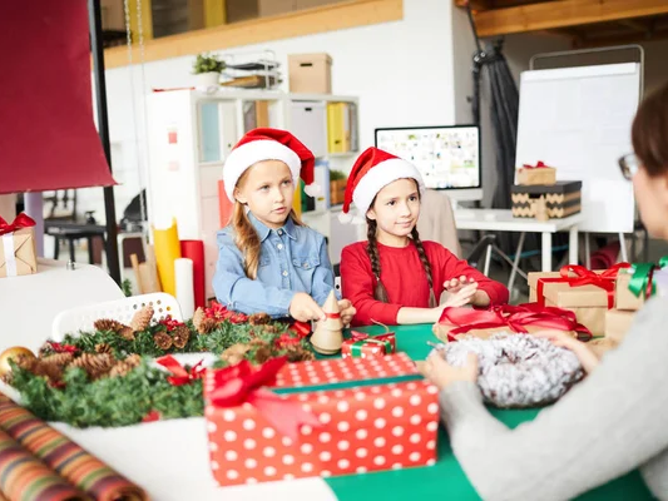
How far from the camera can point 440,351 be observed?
1.35m

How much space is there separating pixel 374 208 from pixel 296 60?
148 inches

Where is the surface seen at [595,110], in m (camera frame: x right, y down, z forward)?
(1.97, -1.05, 5.47)

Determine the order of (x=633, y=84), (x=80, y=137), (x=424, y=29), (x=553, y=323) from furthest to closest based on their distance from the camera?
(x=424, y=29)
(x=633, y=84)
(x=80, y=137)
(x=553, y=323)

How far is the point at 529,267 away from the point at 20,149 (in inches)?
198

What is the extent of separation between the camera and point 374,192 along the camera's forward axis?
229 centimetres

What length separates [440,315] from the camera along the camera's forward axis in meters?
1.86

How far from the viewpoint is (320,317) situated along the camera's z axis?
5.33 ft

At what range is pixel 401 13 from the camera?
6.44 m

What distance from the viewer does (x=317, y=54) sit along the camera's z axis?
575cm

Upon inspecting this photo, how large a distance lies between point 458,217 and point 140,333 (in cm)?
380

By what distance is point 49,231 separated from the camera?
6641mm

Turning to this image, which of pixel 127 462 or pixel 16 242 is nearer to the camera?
pixel 127 462

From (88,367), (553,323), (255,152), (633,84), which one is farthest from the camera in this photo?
(633,84)

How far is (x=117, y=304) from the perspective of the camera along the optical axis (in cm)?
208

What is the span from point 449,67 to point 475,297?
4.56m

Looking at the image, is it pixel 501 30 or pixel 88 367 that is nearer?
pixel 88 367

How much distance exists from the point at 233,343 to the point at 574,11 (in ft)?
18.7

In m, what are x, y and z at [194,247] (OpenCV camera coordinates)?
(-0.83, -0.02, 4.30)

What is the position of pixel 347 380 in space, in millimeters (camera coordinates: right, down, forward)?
(21, 199, 1107)

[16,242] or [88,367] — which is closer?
[88,367]

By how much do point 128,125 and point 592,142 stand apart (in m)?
5.80

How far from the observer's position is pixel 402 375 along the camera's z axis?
1.12 metres
